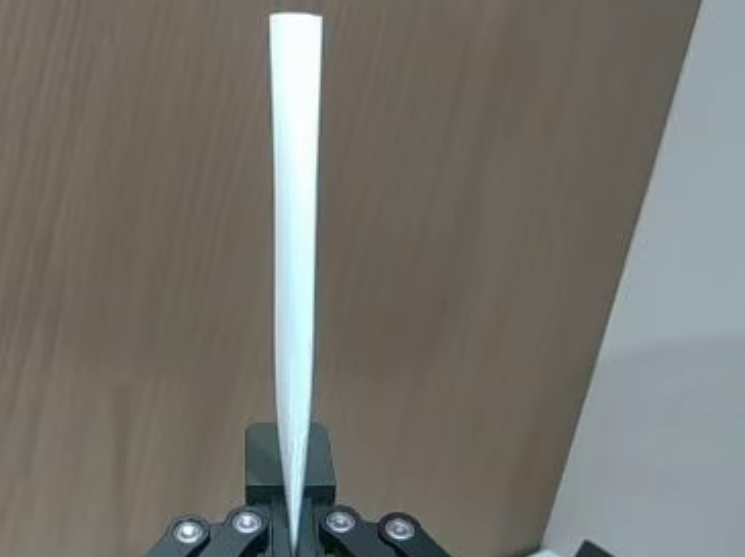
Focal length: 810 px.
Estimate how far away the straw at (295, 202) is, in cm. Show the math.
Physical size ≈ 10.3 cm
Opposite edges: (295, 13), (295, 551)
Size in pixels = 551 − 13 = 538 px
Distance from the camera = focal length × physical size / size in pixels = 810 × 10.3 / 538 = 15.5 cm
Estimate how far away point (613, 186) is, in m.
0.627
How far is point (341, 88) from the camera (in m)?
0.386
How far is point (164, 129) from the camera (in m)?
0.326
